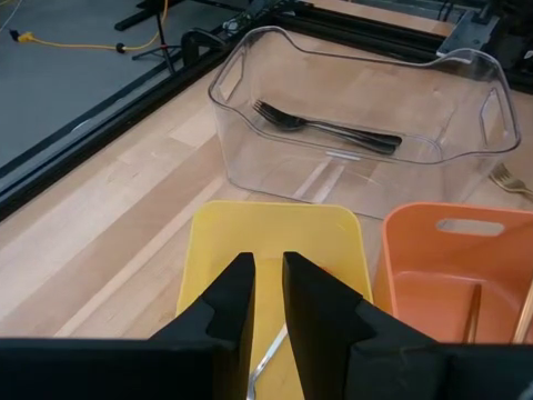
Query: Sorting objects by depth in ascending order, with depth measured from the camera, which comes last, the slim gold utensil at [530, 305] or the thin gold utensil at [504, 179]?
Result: the thin gold utensil
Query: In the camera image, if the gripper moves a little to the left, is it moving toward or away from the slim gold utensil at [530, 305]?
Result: away from
